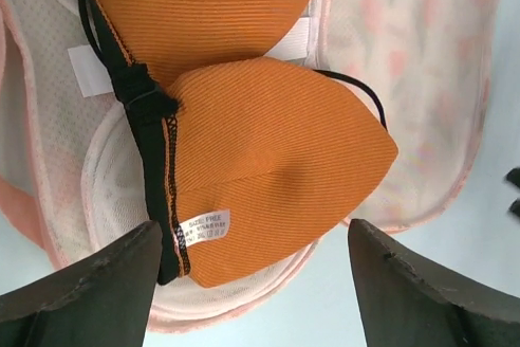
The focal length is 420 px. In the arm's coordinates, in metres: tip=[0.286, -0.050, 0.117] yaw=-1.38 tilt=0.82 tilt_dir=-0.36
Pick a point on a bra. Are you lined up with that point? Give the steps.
Bra: at (255, 157)
Going straight down, the gripper lands at: (199, 188)
Gap right in the picture ≈ 0.028 m
Gap up in the picture ≈ 0.013 m
Picture right, in the arm's axes = (cos(yaw), sin(yaw)) = (cos(-1.38), sin(-1.38)) = (0.190, -0.982)
Picture up, in the arm's axes = (-sin(yaw), cos(yaw)) = (0.982, 0.190)
Move = gap right * picture right + gap up * picture up = 0.028 * (0.190, -0.982) + 0.013 * (0.982, 0.190) = (0.018, -0.025) m
Goal = tip + move = (0.286, -0.050) + (0.018, -0.025) = (0.304, -0.075) m
Length of the move = sqrt(0.018^2 + (-0.025)^2) = 0.031 m
Lined up (within 0.02 m)? 0.031 >= 0.02, so no
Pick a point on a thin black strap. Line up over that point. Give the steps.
Thin black strap: at (144, 125)
Going straight down, the gripper lands at: (199, 188)
Gap right in the picture ≈ -0.023 m
Gap up in the picture ≈ 0.030 m
Picture right, in the arm's axes = (cos(yaw), sin(yaw)) = (cos(-1.38), sin(-1.38)) = (0.190, -0.982)
Picture up, in the arm's axes = (-sin(yaw), cos(yaw)) = (0.982, 0.190)
Move = gap right * picture right + gap up * picture up = -0.023 * (0.190, -0.982) + 0.030 * (0.982, 0.190) = (0.025, 0.028) m
Goal = tip + move = (0.286, -0.050) + (0.025, 0.028) = (0.311, -0.022) m
Length of the move = sqrt(0.025^2 + 0.028^2) = 0.038 m
Lined up before moving (within 0.02 m)? 0.038 >= 0.02, so no
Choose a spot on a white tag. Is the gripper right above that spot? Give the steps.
White tag: at (204, 227)
Going straight down, the gripper lands at: (199, 188)
Gap right in the picture ≈ 0.002 m
Gap up in the picture ≈ -0.021 m
Picture right, in the arm's axes = (cos(yaw), sin(yaw)) = (cos(-1.38), sin(-1.38)) = (0.190, -0.982)
Picture up, in the arm's axes = (-sin(yaw), cos(yaw)) = (0.982, 0.190)
Move = gap right * picture right + gap up * picture up = 0.002 * (0.190, -0.982) + (-0.021) * (0.982, 0.190) = (-0.020, -0.006) m
Goal = tip + move = (0.286, -0.050) + (-0.020, -0.006) = (0.266, -0.056) m
Length of the move = sqrt((-0.020)^2 + (-0.006)^2) = 0.021 m
Lined up (within 0.02 m)? 0.021 >= 0.02, so no
